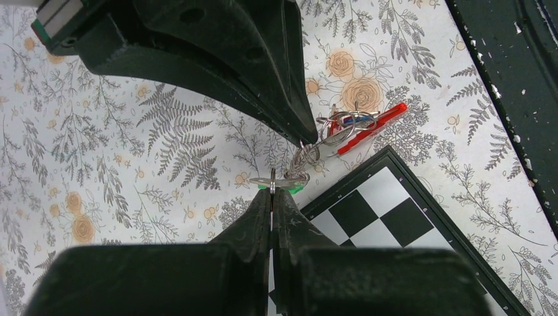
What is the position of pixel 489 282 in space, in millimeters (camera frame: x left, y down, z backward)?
(-189, 109, -252)

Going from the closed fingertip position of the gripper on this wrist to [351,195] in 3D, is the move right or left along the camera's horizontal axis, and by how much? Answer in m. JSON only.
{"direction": "right", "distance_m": 0.073}

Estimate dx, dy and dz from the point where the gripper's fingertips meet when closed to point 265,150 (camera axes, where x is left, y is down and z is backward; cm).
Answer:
(1.5, -3.1, -17.8)

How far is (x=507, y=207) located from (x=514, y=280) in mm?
69

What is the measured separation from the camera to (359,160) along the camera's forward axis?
0.984 feet

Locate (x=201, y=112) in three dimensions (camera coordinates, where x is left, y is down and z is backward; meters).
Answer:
(0.097, -0.059, -0.348)

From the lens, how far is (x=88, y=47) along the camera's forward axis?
8.7 centimetres

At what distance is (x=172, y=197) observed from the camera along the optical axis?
1.178 ft

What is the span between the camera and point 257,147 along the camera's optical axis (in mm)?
329

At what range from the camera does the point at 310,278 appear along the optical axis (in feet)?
0.103

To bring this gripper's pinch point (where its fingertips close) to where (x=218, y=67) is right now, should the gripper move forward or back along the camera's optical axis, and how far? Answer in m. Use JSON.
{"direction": "back", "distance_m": 0.034}

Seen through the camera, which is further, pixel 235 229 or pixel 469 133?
pixel 469 133

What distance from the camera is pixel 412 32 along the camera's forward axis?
0.286m

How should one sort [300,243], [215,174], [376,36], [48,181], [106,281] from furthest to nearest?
[48,181]
[215,174]
[376,36]
[300,243]
[106,281]

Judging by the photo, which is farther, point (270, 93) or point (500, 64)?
point (500, 64)

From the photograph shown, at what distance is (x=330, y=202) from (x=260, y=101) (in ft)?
0.582

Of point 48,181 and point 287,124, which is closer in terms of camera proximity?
point 287,124

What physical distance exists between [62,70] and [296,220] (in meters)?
0.470

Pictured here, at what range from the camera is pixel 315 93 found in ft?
1.023

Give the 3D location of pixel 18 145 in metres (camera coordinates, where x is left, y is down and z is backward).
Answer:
(0.401, -0.023, -0.429)

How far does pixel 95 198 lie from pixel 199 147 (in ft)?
0.580

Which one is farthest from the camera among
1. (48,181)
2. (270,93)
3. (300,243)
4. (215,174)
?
(48,181)

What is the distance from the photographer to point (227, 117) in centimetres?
33.9

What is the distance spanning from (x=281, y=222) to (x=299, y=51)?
10.5 centimetres

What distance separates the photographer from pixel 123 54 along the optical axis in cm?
8.7

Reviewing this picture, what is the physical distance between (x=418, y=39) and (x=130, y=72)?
28.2cm

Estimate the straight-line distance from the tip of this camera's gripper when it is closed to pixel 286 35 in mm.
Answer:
87
